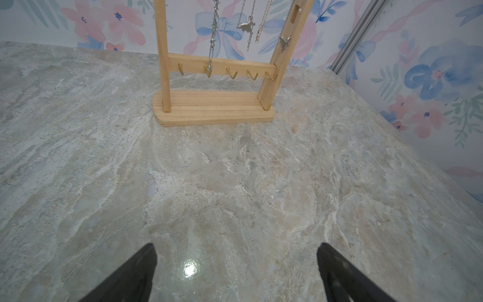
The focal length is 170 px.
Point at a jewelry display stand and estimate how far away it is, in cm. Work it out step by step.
Location: (180, 107)
Edge pixels: (159, 63), (288, 63)
Apparent size = 288 - 159 = 129 px
Real size ~ 22.1 cm
Distance = focal length * real size / apparent size = 170 * 22.1 / 129 = 29.1 cm
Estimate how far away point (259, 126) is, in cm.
35.9
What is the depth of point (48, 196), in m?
0.19
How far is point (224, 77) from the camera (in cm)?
44.3
